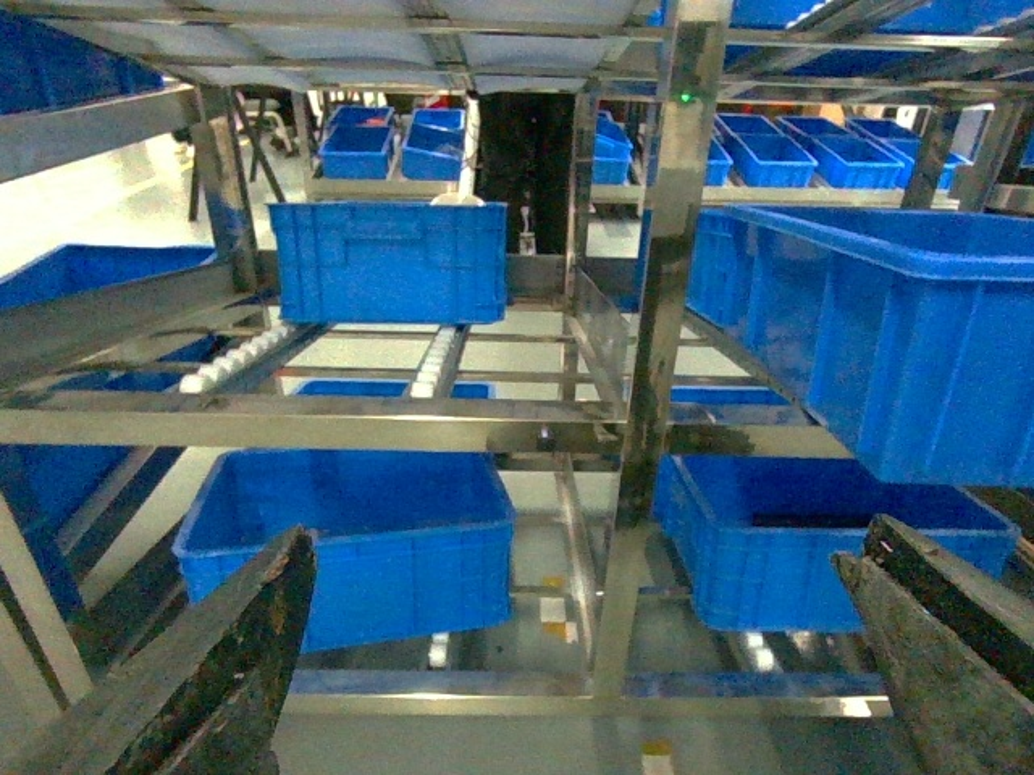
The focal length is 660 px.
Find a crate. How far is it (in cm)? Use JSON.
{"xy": [361, 262], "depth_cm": 86.1}
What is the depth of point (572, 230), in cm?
121.5
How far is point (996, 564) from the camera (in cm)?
91.0
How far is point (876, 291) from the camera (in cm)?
49.2
